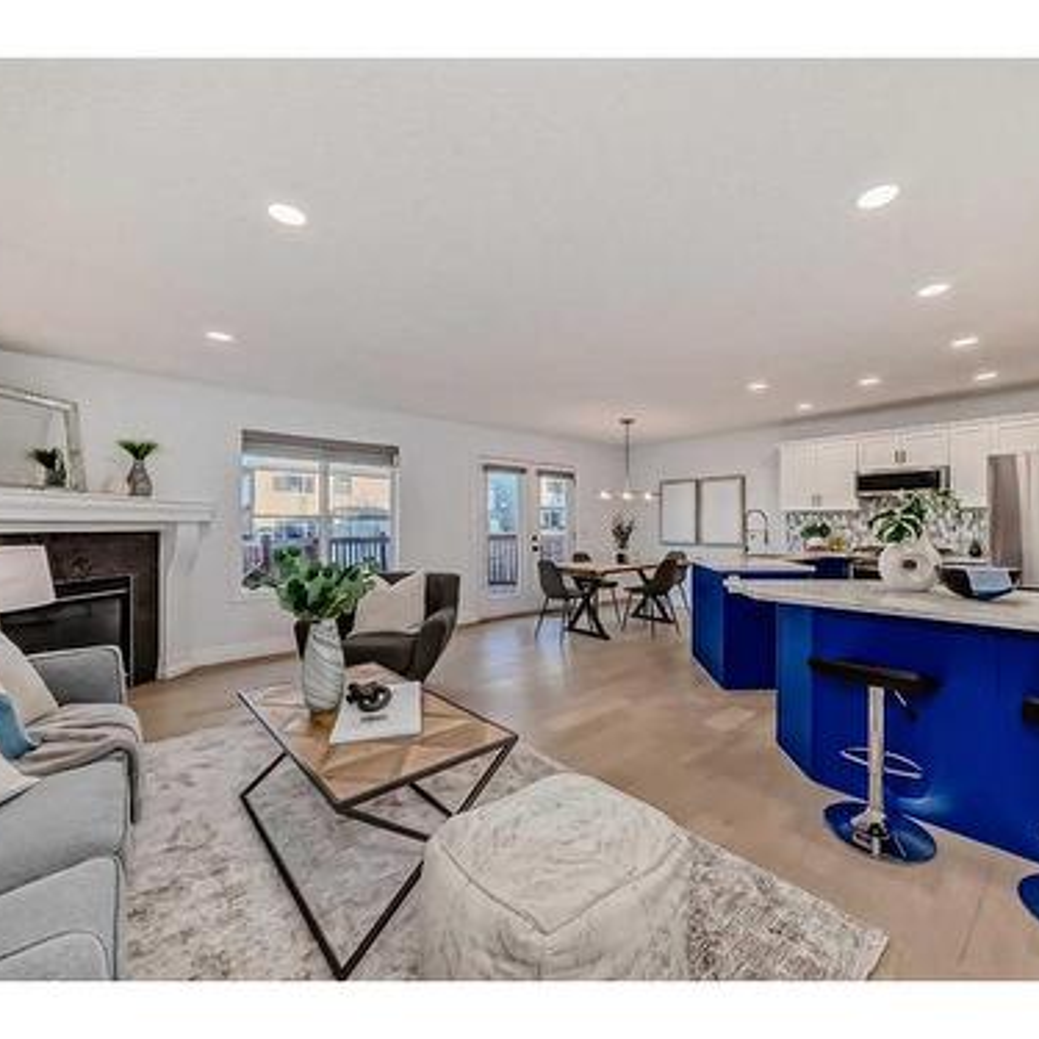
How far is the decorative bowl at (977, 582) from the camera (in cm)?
207.4
